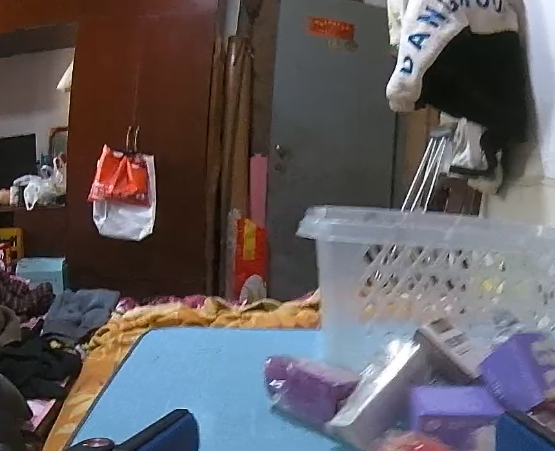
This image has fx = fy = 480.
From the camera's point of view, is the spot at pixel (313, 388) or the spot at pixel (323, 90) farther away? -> The spot at pixel (323, 90)
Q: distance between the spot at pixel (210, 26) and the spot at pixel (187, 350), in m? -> 2.27m
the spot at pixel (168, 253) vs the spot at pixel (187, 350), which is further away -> The spot at pixel (168, 253)
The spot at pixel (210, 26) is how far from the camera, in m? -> 2.37m
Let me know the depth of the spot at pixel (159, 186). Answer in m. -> 2.43m
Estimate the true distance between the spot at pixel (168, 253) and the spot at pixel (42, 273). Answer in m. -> 0.68m
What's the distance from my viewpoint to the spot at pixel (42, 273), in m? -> 2.28m
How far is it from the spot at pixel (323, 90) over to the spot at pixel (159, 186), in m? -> 1.08m
